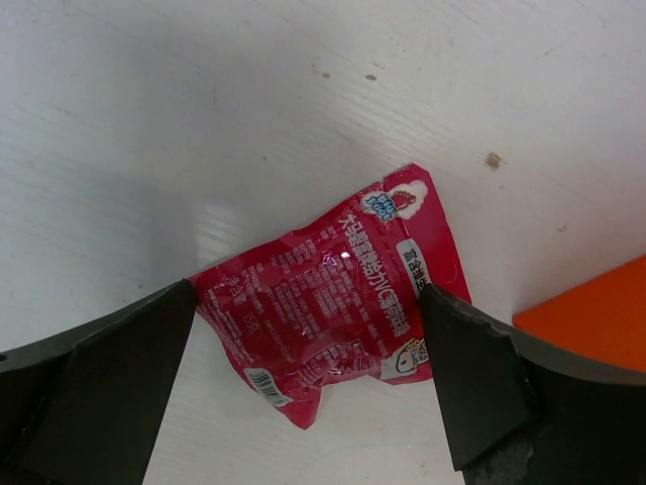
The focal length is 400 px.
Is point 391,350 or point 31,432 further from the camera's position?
point 391,350

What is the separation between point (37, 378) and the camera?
0.07 metres

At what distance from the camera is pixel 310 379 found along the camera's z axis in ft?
0.50

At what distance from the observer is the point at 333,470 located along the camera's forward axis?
0.19 metres

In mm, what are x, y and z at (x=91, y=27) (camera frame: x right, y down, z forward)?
(-70, -67, 118)

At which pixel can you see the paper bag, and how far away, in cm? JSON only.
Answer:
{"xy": [596, 314], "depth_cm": 15.4}

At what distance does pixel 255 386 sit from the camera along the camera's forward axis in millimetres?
155

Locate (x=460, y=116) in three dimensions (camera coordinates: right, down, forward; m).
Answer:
(0.049, -0.047, 0.140)

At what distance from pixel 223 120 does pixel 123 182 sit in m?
0.04

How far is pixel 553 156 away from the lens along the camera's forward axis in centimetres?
14.9

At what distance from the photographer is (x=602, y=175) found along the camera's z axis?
6.05 inches

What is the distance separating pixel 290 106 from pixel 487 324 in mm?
91

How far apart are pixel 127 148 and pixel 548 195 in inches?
6.14

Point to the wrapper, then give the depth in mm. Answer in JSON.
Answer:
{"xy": [333, 292], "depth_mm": 139}

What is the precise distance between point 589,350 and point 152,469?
0.19 metres

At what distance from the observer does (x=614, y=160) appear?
5.99 inches

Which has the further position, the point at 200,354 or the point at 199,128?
the point at 200,354

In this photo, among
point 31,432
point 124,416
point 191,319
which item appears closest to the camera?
point 31,432

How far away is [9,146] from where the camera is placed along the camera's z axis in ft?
0.42
